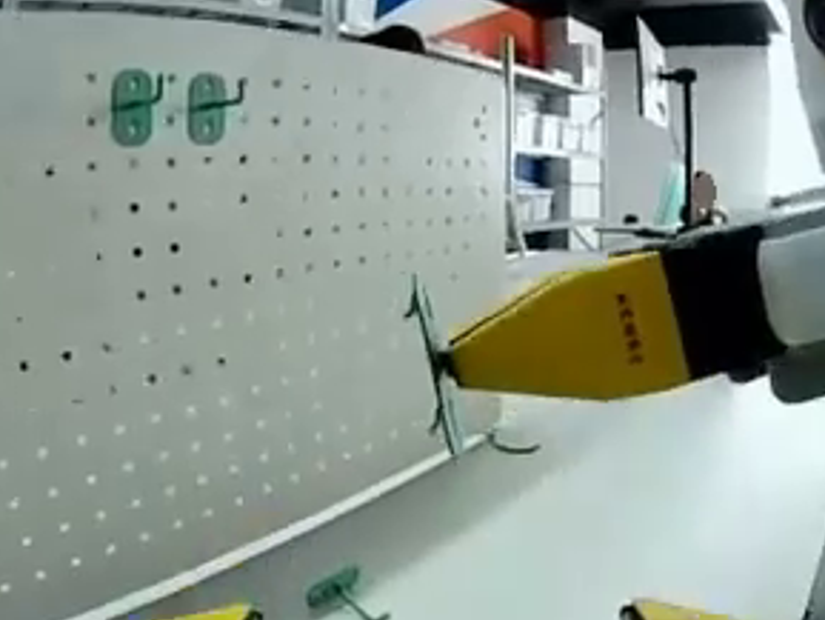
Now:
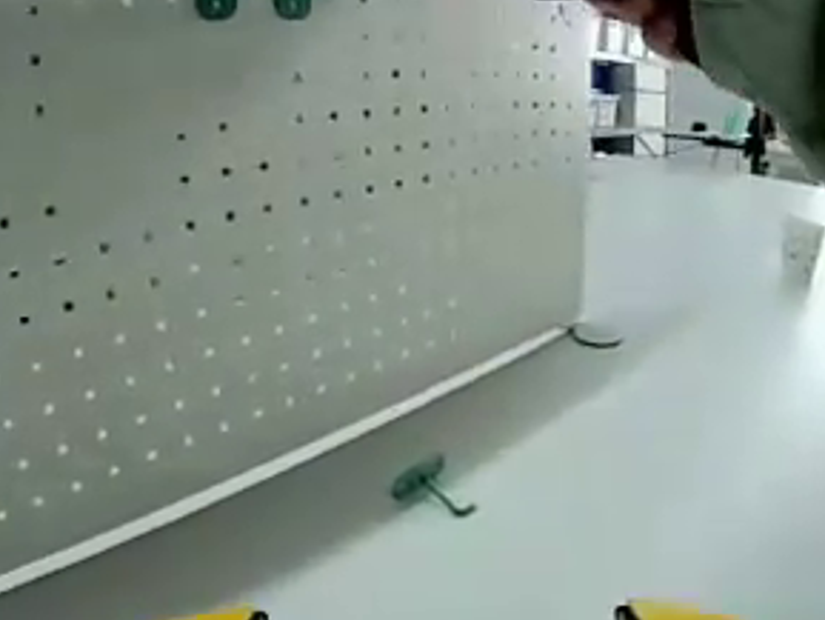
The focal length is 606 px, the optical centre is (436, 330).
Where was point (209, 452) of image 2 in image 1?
[131, 560]
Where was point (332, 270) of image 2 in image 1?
[246, 387]
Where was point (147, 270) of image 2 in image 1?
[68, 388]
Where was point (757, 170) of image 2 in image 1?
hidden
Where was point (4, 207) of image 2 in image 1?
out of view
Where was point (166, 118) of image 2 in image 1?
[85, 241]
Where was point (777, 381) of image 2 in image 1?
[698, 475]
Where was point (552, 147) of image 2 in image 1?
[466, 260]
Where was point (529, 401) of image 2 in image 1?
[446, 509]
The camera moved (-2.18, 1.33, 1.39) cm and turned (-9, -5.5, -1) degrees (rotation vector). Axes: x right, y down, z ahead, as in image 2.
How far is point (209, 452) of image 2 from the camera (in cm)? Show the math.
In image 1: (131, 560)
Lens distortion: too large to triangulate
Depth by eye ≈ 36.1 cm
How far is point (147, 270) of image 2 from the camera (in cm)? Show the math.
In image 1: (68, 388)
Lens distortion: too large to triangulate
Depth by eye ≈ 30.2 cm
